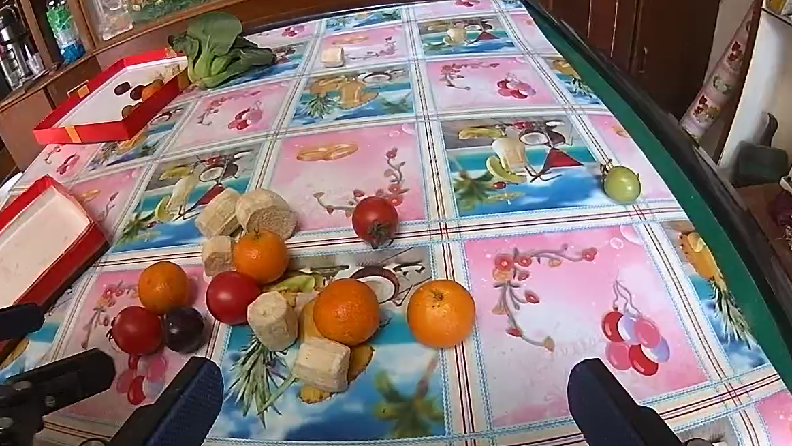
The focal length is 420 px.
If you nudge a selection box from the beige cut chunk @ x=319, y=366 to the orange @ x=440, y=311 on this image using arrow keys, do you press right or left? right
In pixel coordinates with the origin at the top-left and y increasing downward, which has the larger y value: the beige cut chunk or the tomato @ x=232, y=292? the beige cut chunk
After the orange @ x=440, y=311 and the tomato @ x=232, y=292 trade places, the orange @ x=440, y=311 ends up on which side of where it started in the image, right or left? left
